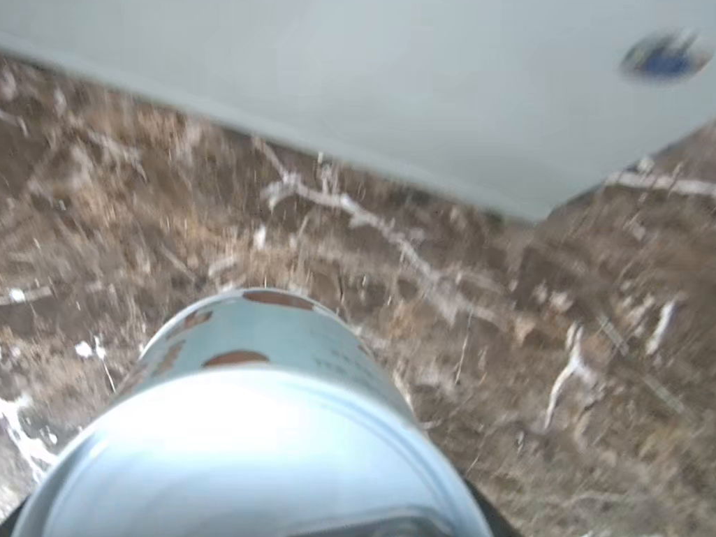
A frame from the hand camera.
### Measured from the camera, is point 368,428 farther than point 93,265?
Nope.

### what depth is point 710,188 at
~430mm.

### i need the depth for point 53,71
~333mm.

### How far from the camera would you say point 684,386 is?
~392mm.

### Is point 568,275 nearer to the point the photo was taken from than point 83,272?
Nope.

